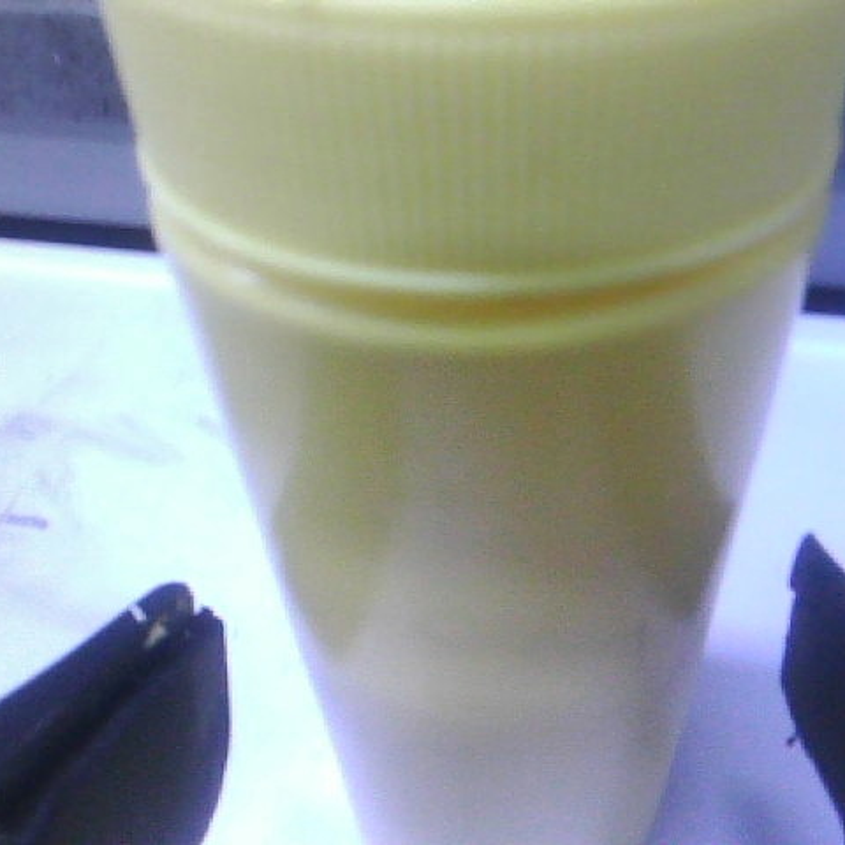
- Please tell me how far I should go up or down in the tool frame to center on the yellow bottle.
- Up: 57 millimeters.
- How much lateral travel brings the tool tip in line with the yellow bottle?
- Left: 2 millimeters.
